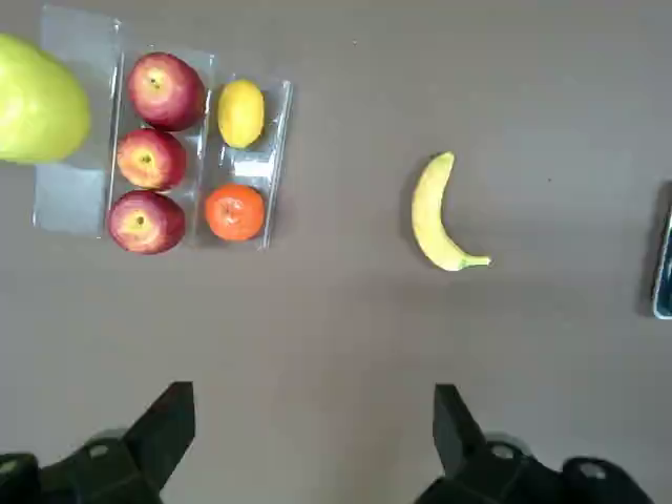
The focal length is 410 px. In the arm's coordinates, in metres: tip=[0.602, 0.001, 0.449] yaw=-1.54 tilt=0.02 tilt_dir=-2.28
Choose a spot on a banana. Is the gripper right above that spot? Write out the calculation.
Banana: pixel (442, 251)
Going straight down, the gripper lands at: (333, 251)
Error right in the image ≈ 0.151 m
Error up in the image ≈ 0.001 m
Image right, in the arm's axes = (cos(yaw), sin(yaw)) = (cos(-1.54), sin(-1.54)) = (0.031, -1.000)
Image up, in the arm's axes = (-sin(yaw), cos(yaw)) = (1.000, 0.031)
Move = error right * image right + error up * image up = 0.151 * (0.031, -1.000) + 0.001 * (1.000, 0.031) = (0.006, -0.151) m
New position = tip + move = (0.602, 0.001) + (0.006, -0.151) = (0.608, -0.150) m
Distance to move = sqrt(0.006^2 + (-0.151)^2) = 0.151 m
Lined up (within 0.02 m)? 0.151 >= 0.02, so no
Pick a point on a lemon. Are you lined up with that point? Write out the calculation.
Lemon: pixel (242, 100)
Going straight down, the gripper lands at: (333, 251)
Error right in the image ≈ -0.106 m
Error up in the image ≈ 0.192 m
Image right, in the arm's axes = (cos(yaw), sin(yaw)) = (cos(-1.54), sin(-1.54)) = (0.031, -1.000)
Image up, in the arm's axes = (-sin(yaw), cos(yaw)) = (1.000, 0.031)
Move = error right * image right + error up * image up = -0.106 * (0.031, -1.000) + 0.192 * (1.000, 0.031) = (0.189, 0.112) m
New position = tip + move = (0.602, 0.001) + (0.189, 0.112) = (0.791, 0.113) m
Distance to move = sqrt(0.189^2 + 0.112^2) = 0.220 m
Lined up (within 0.02 m)? 0.220 >= 0.02, so no
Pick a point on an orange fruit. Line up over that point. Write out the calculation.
Orange fruit: pixel (234, 207)
Going straight down, the gripper lands at: (333, 251)
Error right in the image ≈ -0.120 m
Error up in the image ≈ 0.066 m
Image right, in the arm's axes = (cos(yaw), sin(yaw)) = (cos(-1.54), sin(-1.54)) = (0.031, -1.000)
Image up, in the arm's axes = (-sin(yaw), cos(yaw)) = (1.000, 0.031)
Move = error right * image right + error up * image up = -0.120 * (0.031, -1.000) + 0.066 * (1.000, 0.031) = (0.062, 0.122) m
New position = tip + move = (0.602, 0.001) + (0.062, 0.122) = (0.664, 0.123) m
Distance to move = sqrt(0.062^2 + 0.122^2) = 0.137 m
Lined up before moving (within 0.02 m)? 0.137 >= 0.02, so no
